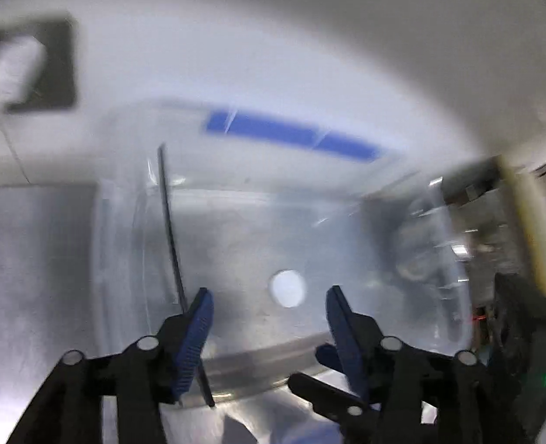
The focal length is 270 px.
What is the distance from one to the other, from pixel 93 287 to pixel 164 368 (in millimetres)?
224

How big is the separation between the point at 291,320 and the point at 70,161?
0.327 metres

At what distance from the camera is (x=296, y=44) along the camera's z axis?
0.567 feet

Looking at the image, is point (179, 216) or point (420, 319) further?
point (420, 319)

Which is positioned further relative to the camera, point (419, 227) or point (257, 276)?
point (419, 227)

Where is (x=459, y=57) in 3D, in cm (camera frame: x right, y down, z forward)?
(19.2, -17.1, 18.6)

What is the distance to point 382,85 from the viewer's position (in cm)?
22.8

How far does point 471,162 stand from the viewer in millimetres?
442

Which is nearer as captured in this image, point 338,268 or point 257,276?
point 257,276

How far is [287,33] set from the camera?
0.529 ft

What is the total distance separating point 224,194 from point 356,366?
299 millimetres

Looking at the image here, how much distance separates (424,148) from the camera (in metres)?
0.362

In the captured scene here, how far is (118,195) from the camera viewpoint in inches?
11.06

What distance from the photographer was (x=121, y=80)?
0.530 feet

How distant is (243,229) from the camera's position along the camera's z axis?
34.4cm

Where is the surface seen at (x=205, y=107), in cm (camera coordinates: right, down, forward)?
(-5.9, -10.2, 21.7)

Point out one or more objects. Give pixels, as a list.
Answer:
- clear bin [435, 227]

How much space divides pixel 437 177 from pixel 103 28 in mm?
577
